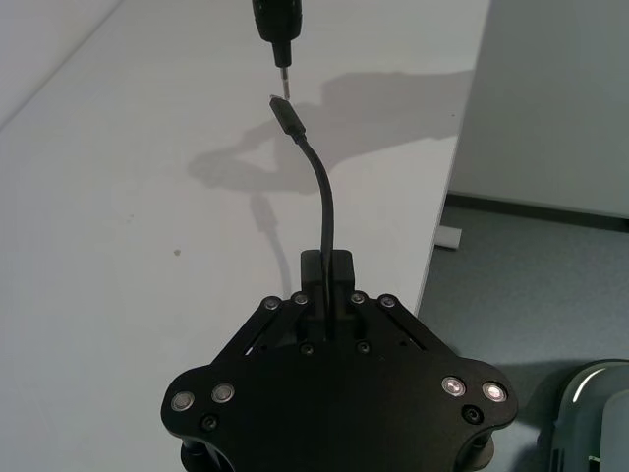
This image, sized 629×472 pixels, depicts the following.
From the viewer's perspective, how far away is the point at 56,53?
1.651ft

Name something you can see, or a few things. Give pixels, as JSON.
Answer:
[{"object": "data cable", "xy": [324, 203]}]
